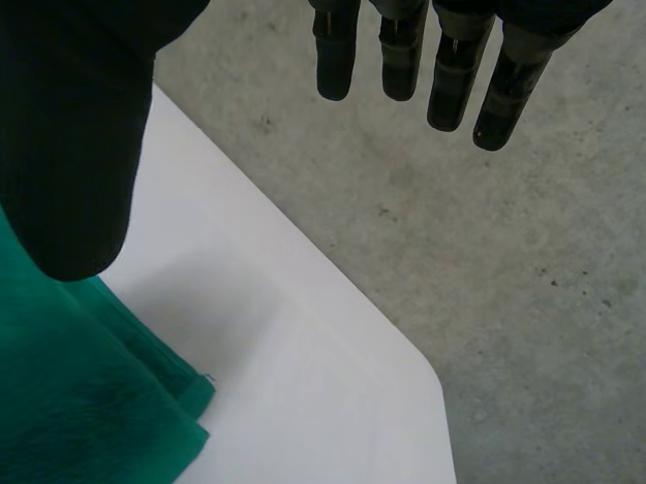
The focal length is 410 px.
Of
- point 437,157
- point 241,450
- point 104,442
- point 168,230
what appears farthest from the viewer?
point 437,157

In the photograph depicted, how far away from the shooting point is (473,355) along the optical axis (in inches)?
24.18

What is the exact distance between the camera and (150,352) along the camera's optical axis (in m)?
0.26

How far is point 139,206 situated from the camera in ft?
1.21

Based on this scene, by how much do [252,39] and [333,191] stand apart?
22.7 centimetres

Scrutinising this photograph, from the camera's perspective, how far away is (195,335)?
0.31 meters

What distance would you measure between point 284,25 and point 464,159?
290 millimetres

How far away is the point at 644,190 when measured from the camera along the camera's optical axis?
1.656ft

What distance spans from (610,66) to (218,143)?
1.640 feet

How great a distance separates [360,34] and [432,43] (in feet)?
0.29

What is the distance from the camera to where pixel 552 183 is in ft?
1.71

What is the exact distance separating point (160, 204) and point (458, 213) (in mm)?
378

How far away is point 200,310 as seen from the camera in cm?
32.9

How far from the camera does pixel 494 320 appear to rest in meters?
0.59

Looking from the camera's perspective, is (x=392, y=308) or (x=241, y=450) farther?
(x=392, y=308)

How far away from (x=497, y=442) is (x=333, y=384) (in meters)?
0.43

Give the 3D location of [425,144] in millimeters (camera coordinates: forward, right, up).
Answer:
(535, 134, 128)

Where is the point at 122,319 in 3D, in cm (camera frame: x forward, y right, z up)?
(26.0, -12.9, -5.0)

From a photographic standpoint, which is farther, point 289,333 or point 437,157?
point 437,157

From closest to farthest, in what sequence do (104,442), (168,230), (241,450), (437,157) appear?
1. (104,442)
2. (241,450)
3. (168,230)
4. (437,157)

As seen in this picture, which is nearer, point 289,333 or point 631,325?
point 289,333

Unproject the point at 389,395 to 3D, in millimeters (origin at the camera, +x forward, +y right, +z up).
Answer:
(445, 72, -168)

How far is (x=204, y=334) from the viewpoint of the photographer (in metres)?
0.31
